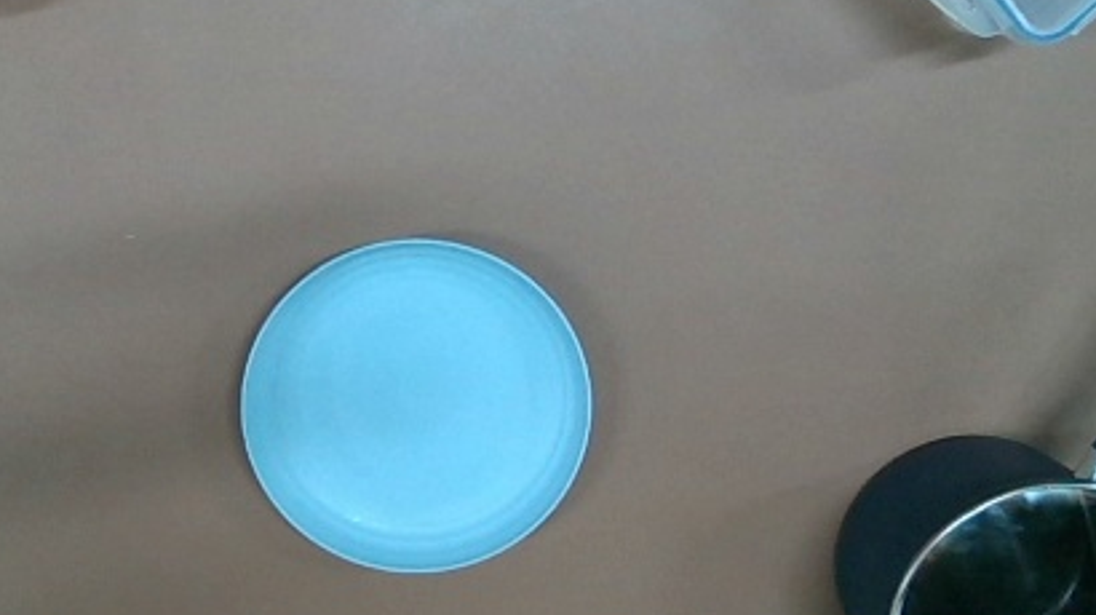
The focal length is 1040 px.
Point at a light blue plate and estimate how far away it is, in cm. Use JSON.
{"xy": [413, 407], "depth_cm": 61.2}
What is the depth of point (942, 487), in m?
0.57
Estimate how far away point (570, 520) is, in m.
0.63
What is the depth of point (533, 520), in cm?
61.4
